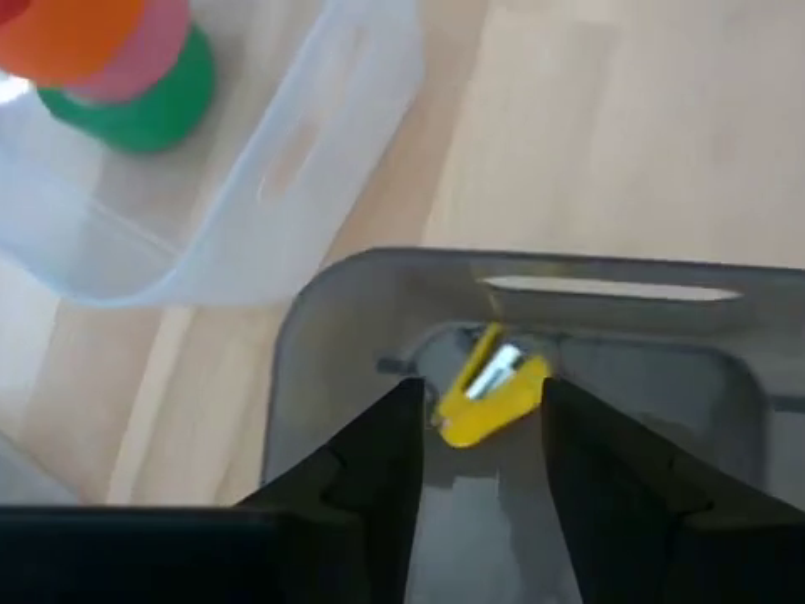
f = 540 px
To get the small yellow stapler near (x=495, y=393) over to the grey bin near (x=792, y=376), would it have to go right or left in the image?

Right

Would a 100 millimeters advance along the gripper axis move the fingertips beyond the level of the grey bin near (x=792, y=376)? Answer yes or no.

Yes

Along the gripper's pointing axis, does a displacement of 40 millimeters leave the fingertips short of the plane level with the small yellow stapler near (x=495, y=393)? Answer yes or no.

Yes

